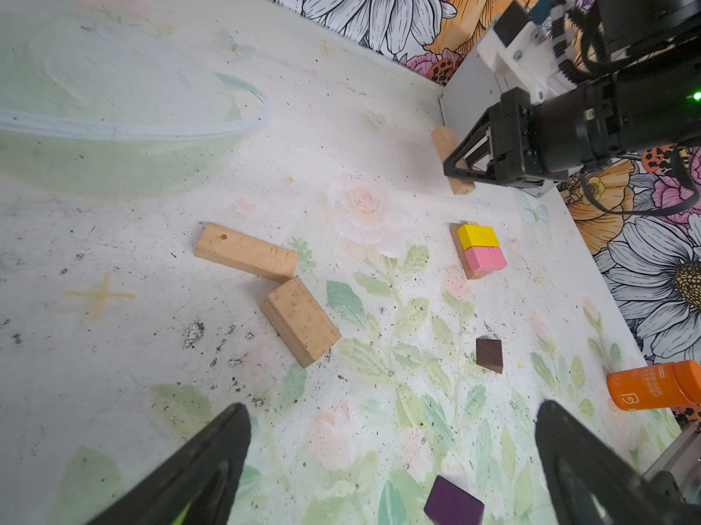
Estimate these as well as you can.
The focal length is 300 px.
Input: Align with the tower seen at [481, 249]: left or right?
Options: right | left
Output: right
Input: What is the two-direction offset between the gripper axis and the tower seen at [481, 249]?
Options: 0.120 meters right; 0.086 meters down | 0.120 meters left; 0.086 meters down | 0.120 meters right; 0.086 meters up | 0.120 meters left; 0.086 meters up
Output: 0.120 meters right; 0.086 meters down
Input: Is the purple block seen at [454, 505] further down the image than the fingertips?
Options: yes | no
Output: yes
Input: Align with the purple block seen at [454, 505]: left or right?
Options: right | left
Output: right
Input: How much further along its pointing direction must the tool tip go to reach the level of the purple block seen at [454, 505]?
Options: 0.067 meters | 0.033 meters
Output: 0.067 meters
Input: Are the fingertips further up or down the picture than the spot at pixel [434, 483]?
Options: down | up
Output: up
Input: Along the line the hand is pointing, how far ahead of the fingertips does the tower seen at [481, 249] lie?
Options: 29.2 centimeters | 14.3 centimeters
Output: 29.2 centimeters
